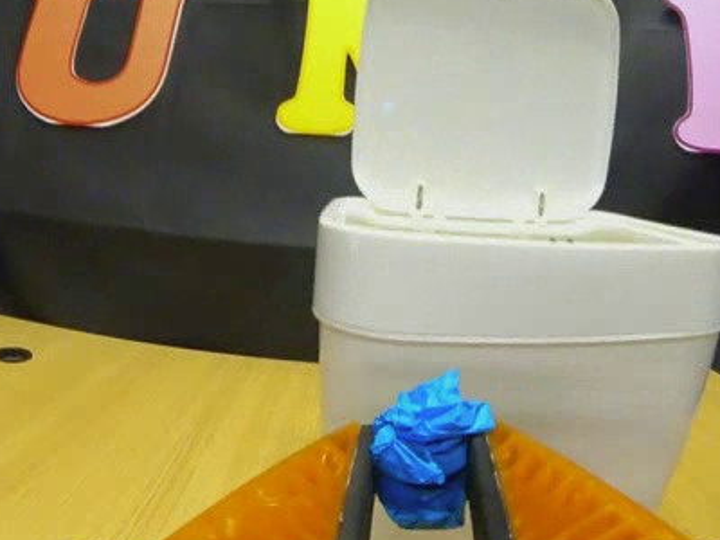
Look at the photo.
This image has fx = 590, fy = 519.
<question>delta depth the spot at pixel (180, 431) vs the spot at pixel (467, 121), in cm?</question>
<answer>16.2 cm.</answer>
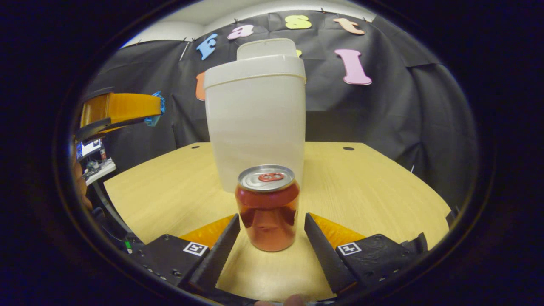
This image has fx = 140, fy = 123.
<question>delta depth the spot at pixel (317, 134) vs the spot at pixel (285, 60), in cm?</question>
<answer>53.1 cm.</answer>
